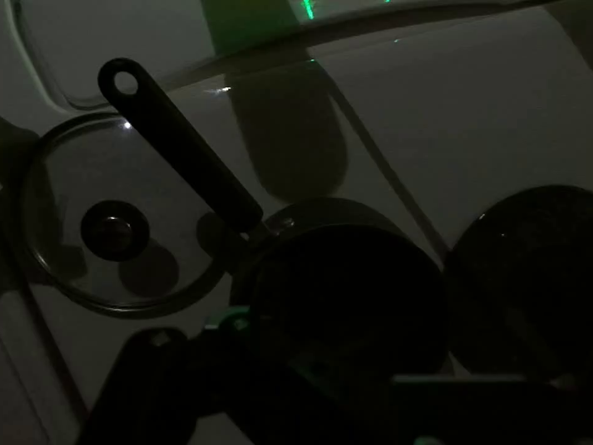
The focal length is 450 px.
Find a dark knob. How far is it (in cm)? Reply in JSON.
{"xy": [114, 232], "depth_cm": 37.5}
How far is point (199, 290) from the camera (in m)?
0.46
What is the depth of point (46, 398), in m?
0.47
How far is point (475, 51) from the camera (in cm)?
44.1
